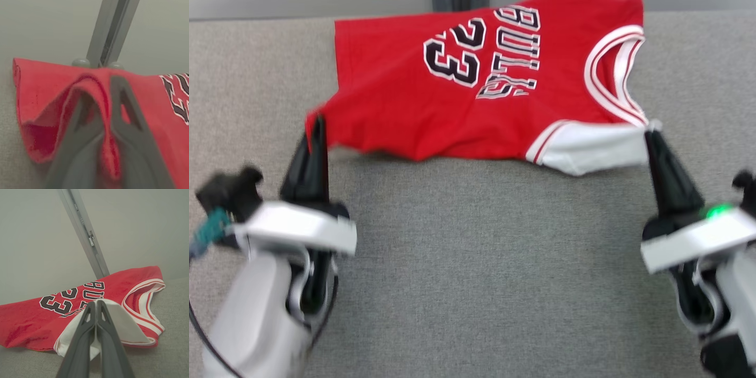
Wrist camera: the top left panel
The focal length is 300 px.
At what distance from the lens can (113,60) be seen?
635 mm

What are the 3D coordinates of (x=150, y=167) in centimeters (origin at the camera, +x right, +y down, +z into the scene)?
(1.3, 1.6, 7.0)

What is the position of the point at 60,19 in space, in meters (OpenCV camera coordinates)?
(-0.064, -0.139, 0.558)

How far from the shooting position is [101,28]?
582 millimetres

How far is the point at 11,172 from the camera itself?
22.6cm

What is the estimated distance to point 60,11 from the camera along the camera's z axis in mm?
548

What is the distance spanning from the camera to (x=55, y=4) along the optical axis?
53.8 centimetres

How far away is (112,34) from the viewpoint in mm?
601

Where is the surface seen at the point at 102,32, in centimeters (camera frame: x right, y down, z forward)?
(1.7, -12.1, 58.9)

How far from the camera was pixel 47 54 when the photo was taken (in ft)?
1.989

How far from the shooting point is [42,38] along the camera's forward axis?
0.582 metres

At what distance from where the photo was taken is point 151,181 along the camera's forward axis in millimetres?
67

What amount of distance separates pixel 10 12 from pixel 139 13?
24.1cm
